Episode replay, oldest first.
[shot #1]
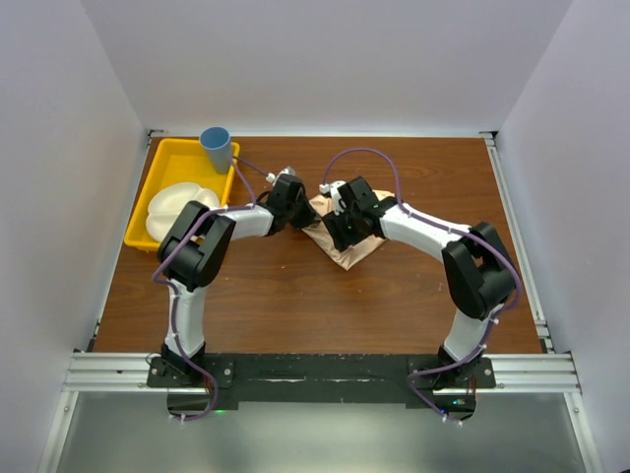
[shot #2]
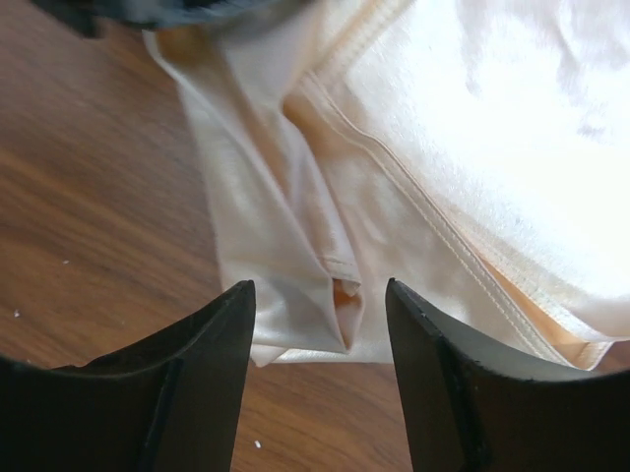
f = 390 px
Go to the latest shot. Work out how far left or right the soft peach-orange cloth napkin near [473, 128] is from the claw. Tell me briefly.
6.4 centimetres to the right, approximately.
